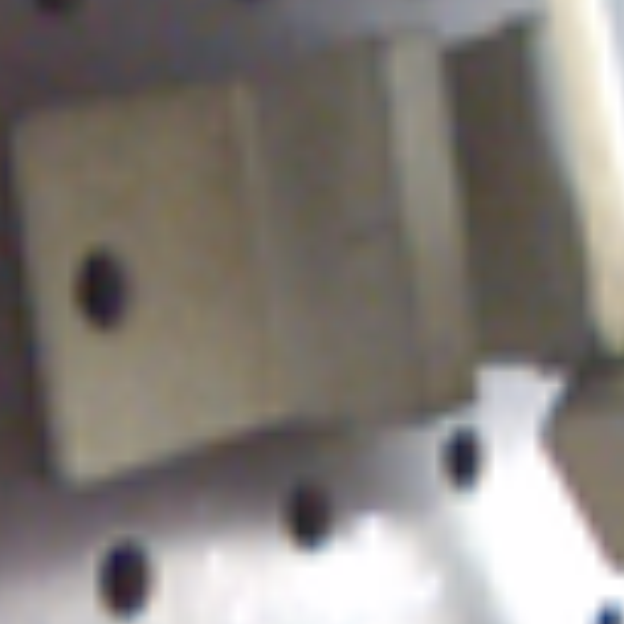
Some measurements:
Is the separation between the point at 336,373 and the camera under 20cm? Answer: yes
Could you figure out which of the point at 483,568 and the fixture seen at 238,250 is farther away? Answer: the point at 483,568
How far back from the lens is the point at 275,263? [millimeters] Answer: around 139mm
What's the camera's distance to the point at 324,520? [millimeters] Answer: around 155mm
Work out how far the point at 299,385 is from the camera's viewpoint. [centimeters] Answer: around 13.9cm
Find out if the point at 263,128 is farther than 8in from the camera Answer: no
